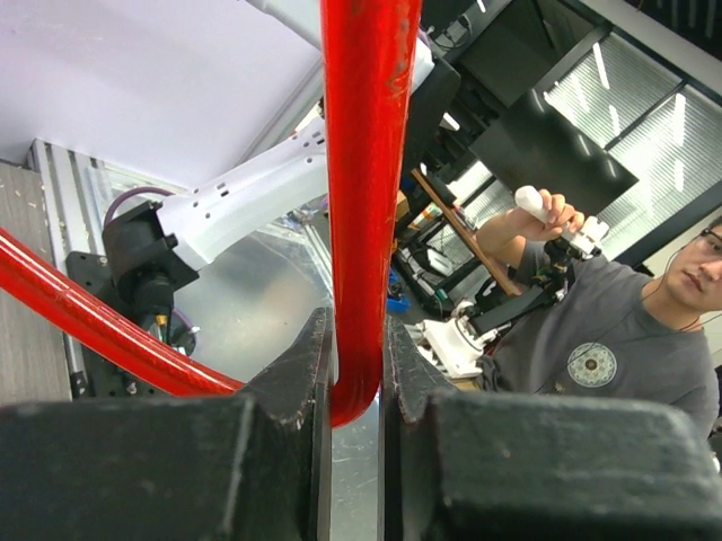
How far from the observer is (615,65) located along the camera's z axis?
3.751 m

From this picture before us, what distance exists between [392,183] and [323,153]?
0.353 m

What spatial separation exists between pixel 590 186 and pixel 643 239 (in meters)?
0.586

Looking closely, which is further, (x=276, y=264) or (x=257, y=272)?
(x=276, y=264)

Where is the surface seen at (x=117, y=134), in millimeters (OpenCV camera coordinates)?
(-361, -204, 650)

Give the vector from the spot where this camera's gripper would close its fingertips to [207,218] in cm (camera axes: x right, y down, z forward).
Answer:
(-14.1, -6.7, 26.1)

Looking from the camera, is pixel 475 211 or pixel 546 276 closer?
pixel 546 276

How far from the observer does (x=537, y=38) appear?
407.6 centimetres

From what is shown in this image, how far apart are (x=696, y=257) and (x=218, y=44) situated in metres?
0.941

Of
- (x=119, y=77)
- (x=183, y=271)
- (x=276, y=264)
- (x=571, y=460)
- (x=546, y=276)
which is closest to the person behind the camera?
(x=571, y=460)

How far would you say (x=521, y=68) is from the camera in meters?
4.108

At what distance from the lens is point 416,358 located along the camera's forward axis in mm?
101

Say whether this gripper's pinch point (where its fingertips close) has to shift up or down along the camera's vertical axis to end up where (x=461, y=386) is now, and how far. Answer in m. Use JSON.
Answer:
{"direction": "down", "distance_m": 0.246}

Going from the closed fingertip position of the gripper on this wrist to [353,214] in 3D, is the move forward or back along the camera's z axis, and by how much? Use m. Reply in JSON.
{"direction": "back", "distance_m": 0.069}

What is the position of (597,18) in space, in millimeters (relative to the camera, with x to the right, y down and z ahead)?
(2069, -2225, 3829)

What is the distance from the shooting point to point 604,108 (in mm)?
3752

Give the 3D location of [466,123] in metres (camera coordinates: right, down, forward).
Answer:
(1.019, -1.442, 4.268)

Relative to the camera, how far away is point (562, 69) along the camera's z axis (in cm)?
393.2

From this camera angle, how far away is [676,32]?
11.537 ft

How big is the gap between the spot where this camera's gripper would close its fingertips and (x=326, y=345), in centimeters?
4.0

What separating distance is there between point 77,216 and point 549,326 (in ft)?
3.123

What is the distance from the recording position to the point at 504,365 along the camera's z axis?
3.528 feet

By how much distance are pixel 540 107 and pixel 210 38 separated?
3956 mm

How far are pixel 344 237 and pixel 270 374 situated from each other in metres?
0.031

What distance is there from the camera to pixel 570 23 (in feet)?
12.954

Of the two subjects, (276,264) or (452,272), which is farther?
(452,272)

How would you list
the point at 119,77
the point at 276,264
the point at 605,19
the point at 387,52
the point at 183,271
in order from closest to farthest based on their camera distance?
the point at 387,52 < the point at 183,271 < the point at 119,77 < the point at 276,264 < the point at 605,19
